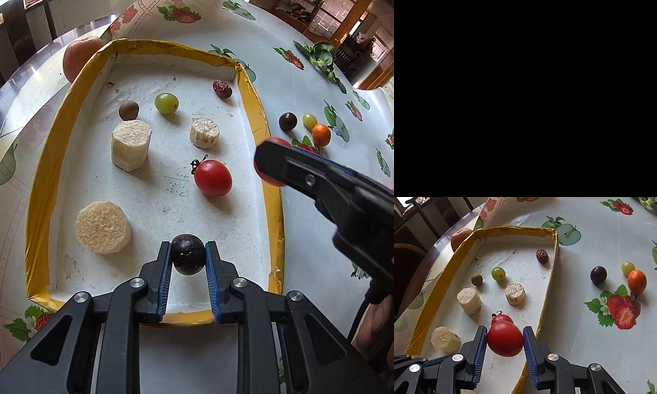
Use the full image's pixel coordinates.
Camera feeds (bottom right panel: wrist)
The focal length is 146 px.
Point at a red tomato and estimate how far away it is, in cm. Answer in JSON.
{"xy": [505, 338], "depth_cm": 11.1}
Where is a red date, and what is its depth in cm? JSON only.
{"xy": [542, 256], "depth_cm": 23.5}
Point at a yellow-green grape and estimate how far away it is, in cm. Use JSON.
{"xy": [627, 268], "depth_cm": 17.0}
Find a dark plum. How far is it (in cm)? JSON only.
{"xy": [598, 275], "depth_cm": 18.3}
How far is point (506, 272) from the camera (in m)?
0.268
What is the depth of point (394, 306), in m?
1.245
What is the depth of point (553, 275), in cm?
20.4
